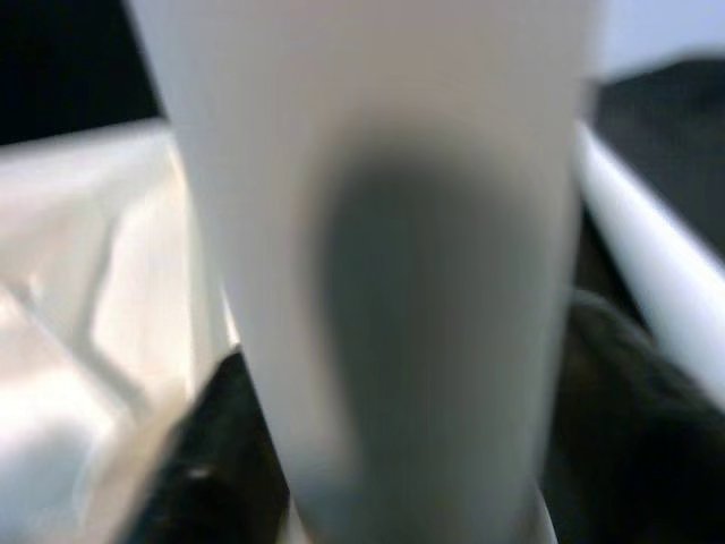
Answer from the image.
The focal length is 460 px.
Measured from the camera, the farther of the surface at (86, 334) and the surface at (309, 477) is the surface at (86, 334).
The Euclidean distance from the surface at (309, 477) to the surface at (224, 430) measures 14 millimeters.
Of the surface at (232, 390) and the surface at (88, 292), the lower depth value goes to the surface at (232, 390).
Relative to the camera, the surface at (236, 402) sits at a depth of 60 millimeters.
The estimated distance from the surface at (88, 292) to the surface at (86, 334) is 42 millimeters.
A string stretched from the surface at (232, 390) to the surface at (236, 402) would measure 2 millimeters.
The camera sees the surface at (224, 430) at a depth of 58 millimeters.
